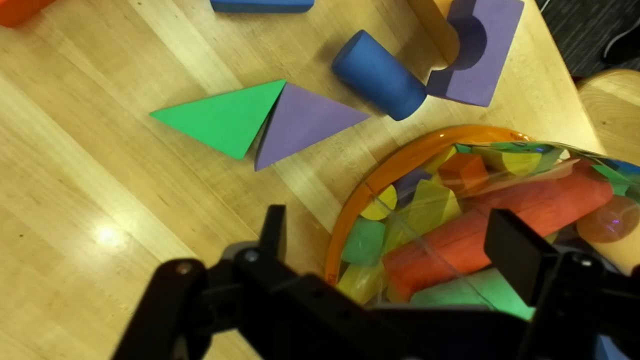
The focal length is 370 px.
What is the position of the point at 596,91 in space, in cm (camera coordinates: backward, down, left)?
(-75.0, -18.3, -56.3)

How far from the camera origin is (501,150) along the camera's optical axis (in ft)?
0.95

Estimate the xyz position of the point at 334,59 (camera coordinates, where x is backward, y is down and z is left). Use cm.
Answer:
(-31.5, -10.4, -1.2)

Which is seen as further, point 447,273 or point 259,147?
point 259,147

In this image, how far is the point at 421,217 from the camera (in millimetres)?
280

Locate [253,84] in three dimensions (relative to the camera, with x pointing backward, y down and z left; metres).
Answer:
(-0.308, -0.081, 0.056)

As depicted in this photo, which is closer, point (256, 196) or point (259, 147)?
point (259, 147)

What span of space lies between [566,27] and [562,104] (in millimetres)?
1371

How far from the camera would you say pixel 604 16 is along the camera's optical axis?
144.7 cm

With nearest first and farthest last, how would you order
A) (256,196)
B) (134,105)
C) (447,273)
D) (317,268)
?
(447,273), (134,105), (256,196), (317,268)

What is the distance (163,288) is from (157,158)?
0.24m

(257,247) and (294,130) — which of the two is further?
(294,130)

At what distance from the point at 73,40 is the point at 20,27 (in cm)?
3.4

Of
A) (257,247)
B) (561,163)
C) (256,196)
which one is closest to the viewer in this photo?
(257,247)

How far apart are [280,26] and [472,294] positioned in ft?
0.80

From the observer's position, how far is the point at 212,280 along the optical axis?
0.11 m

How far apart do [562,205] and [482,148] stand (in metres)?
0.08

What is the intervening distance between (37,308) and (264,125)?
253mm

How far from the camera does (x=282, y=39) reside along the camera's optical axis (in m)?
0.30

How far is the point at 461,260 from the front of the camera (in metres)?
0.24

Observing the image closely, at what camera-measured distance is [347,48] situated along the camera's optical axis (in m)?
0.29

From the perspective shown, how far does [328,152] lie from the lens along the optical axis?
0.34 m

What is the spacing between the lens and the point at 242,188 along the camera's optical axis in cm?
32.8
